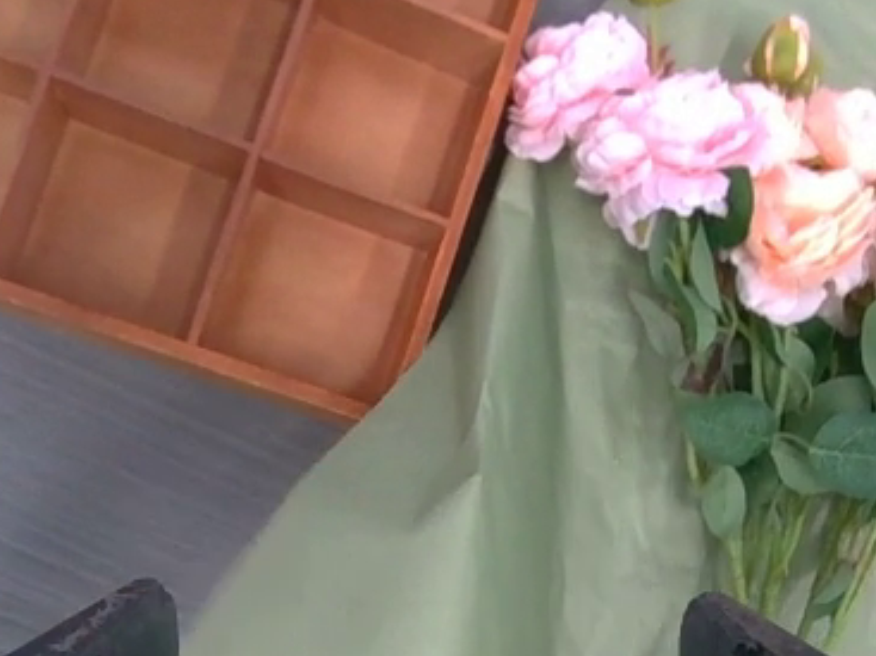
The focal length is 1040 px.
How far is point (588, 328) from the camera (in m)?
0.48
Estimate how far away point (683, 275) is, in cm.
43.7
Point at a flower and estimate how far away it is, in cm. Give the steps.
Location: (585, 63)
Edge pixels: (511, 121), (630, 25)
Span in pixels = √((630 - 511)² + (121 - 25)²) = 153 px
True span ≈ 6.3 cm
Distance from the camera = focal length × true span / span in pixels = 1040 × 6.3 / 153 = 42.8 cm
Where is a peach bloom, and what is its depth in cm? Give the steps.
Location: (824, 213)
Edge pixels: (785, 324), (833, 171)
Span in pixels = √((833 - 785)² + (324 - 171)²) = 160 px
True span ≈ 6.4 cm
Distance from the camera = focal length × true span / span in pixels = 1040 × 6.4 / 160 = 41.6 cm
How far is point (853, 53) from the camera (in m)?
0.51
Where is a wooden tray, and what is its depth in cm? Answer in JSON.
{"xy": [127, 115], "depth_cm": 41.2}
